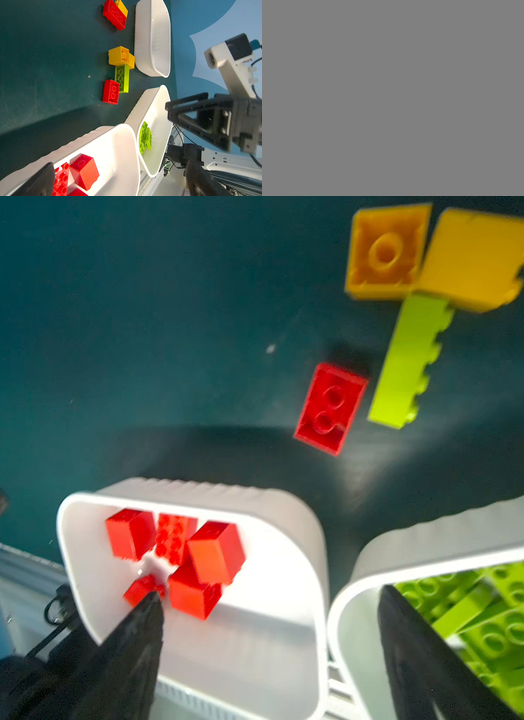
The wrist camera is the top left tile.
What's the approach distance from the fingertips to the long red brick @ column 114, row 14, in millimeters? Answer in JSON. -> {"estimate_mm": 284}
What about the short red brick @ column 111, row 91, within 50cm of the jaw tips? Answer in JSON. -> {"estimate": true}
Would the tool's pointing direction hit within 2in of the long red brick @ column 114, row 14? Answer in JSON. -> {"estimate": false}
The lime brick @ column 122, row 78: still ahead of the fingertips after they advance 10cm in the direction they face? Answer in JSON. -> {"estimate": true}
